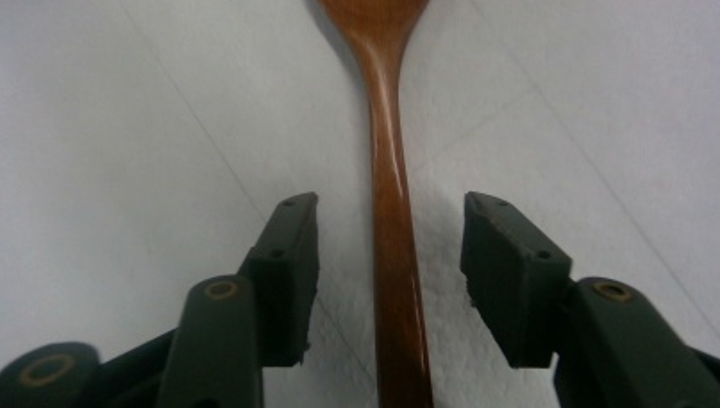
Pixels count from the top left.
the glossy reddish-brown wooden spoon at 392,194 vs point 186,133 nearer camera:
the glossy reddish-brown wooden spoon at 392,194
